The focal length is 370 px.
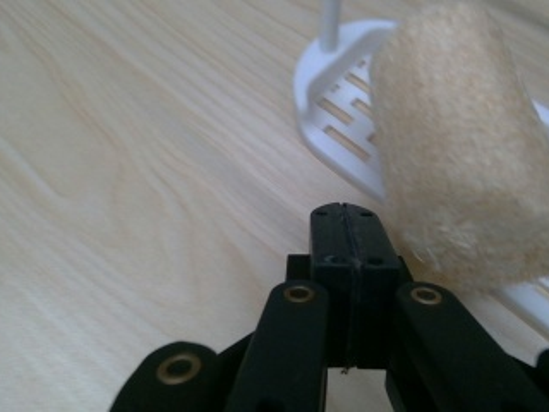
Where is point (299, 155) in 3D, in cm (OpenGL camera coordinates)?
(1.0, 2.0, -15.0)

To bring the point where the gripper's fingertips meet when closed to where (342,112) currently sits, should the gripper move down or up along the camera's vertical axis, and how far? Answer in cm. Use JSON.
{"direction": "up", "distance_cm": 4.6}

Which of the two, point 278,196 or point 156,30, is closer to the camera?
point 278,196

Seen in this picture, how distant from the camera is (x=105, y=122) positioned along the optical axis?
163mm

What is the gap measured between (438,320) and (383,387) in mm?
62

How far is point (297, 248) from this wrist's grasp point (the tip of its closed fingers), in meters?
0.028

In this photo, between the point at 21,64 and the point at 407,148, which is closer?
the point at 407,148

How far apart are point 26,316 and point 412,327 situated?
5.21 inches

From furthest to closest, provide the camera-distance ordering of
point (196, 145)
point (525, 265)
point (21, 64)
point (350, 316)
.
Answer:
point (21, 64) > point (196, 145) > point (525, 265) > point (350, 316)

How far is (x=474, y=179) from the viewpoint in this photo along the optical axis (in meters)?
0.096

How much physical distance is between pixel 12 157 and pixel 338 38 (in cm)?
14.2

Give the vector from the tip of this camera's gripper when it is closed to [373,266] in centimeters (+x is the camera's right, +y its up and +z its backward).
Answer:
(0.2, -0.6, 3.7)

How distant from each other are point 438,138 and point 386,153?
0.72 inches

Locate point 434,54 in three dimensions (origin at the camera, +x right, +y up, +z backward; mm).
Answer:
(47, 44, -105)

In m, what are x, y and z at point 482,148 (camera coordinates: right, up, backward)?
(0.057, 0.016, -0.097)

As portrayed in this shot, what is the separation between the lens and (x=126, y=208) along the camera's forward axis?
14.7 cm

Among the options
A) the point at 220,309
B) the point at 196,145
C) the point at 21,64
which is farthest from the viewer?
the point at 21,64

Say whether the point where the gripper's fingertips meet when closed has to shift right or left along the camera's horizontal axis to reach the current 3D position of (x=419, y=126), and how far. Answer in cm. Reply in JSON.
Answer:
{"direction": "right", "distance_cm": 2.5}

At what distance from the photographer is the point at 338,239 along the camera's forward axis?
8.6cm

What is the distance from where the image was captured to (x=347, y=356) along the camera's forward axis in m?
0.077

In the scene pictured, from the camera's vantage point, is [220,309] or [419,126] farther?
[220,309]

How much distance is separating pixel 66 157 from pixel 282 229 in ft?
0.310

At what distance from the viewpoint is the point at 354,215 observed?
9.7 cm

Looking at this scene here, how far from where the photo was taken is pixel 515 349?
0.384 feet

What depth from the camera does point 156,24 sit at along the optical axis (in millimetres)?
184

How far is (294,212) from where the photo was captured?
0.141 metres

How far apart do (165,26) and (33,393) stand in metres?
0.159
